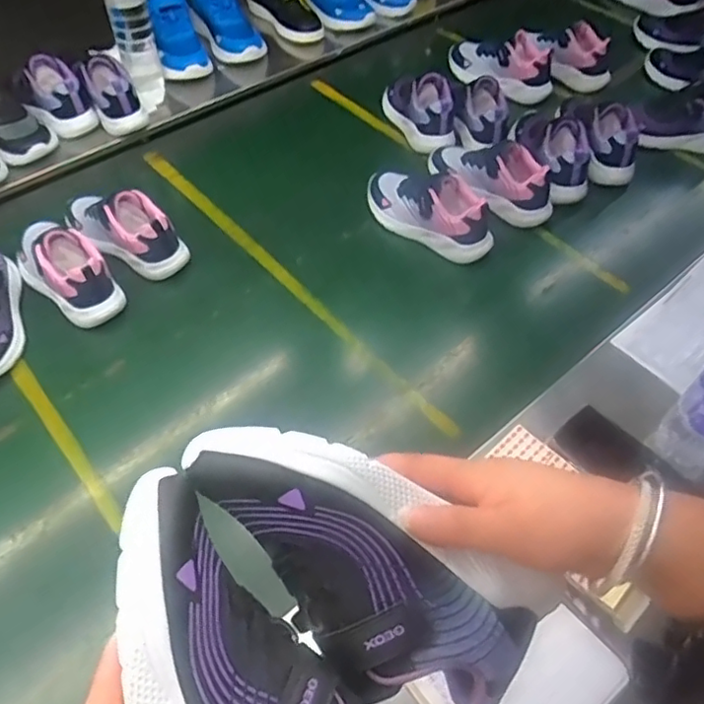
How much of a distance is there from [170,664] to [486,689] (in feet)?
0.505

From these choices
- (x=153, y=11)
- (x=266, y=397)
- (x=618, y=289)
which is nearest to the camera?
(x=266, y=397)

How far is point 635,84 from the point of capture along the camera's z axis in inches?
43.61

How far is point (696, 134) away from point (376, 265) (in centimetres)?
58.0

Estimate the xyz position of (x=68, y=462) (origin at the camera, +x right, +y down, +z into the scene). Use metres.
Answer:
(-0.316, 0.124, 0.695)

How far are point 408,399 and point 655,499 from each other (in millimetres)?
459

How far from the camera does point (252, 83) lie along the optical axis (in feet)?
3.804

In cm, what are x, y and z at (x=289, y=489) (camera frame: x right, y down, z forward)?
(-3.0, 6.6, 29.8)

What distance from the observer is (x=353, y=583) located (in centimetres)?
30.0

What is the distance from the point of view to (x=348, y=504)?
29.8 cm

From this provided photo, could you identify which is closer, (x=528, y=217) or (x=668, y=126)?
(x=528, y=217)

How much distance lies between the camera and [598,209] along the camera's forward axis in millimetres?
980

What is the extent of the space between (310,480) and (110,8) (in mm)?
959

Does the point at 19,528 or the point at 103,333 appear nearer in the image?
the point at 19,528

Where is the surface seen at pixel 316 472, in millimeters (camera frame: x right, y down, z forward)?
(-17, 57, 297)

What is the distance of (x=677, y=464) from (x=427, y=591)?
1.624 feet

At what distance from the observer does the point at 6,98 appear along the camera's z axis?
3.036ft

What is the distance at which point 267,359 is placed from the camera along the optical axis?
30.43 inches

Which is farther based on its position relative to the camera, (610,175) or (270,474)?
(610,175)

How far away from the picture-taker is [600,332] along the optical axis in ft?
2.927

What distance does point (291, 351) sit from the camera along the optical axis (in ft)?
2.540

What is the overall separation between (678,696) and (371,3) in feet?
4.033

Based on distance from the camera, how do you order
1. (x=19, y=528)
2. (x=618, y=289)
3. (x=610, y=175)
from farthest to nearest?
(x=610, y=175), (x=618, y=289), (x=19, y=528)
